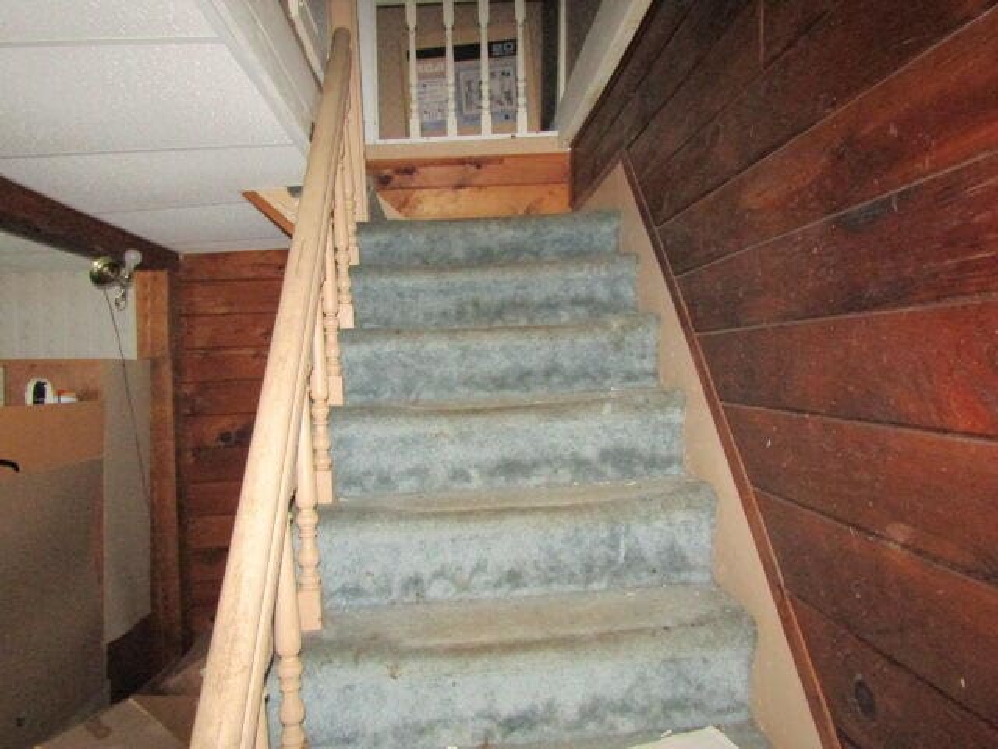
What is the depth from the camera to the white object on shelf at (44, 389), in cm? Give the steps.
Opposite edges: (24, 395), (60, 395)
Physical size parallel to the image plane ≈ 14.1 cm
Size in the image = 60 − 24 = 36 px
Focal length ≈ 530 px
Depth = focal length × physical size ÷ size in the image = 530 × 14.1 ÷ 36 = 207.6 cm
